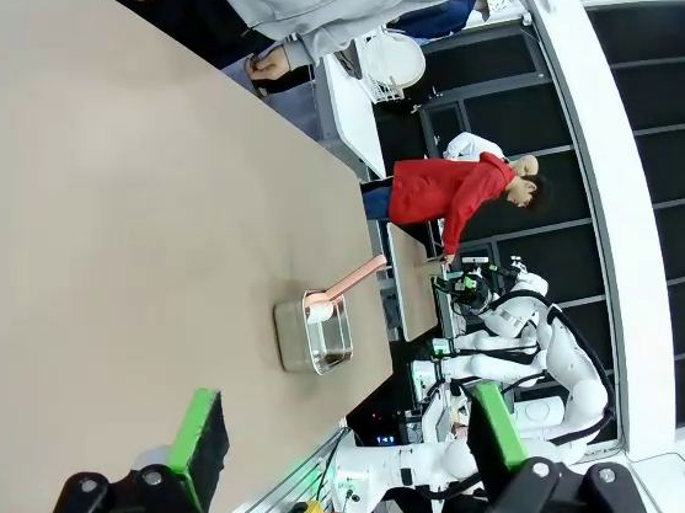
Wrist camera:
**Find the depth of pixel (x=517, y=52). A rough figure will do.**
Somewhere near 164 inches.

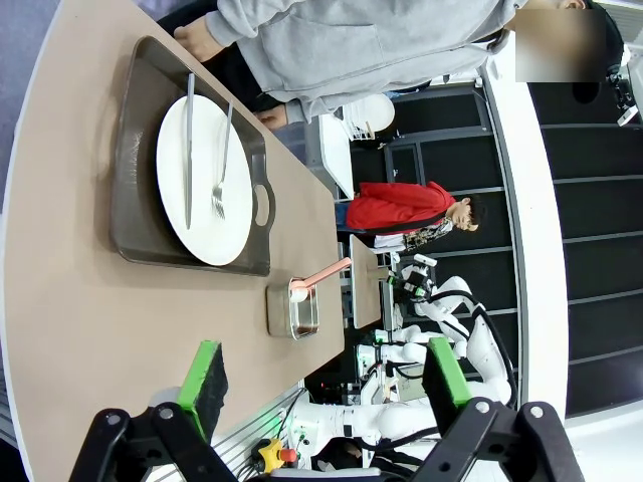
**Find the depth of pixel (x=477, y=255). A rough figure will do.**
Somewhere near 166 inches.

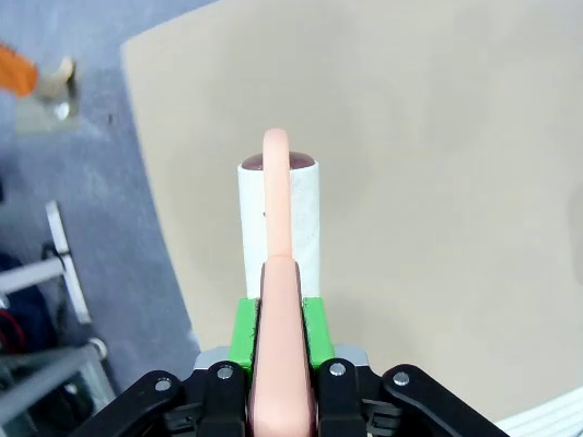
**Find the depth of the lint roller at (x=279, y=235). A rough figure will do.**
Somewhere near 6 inches.

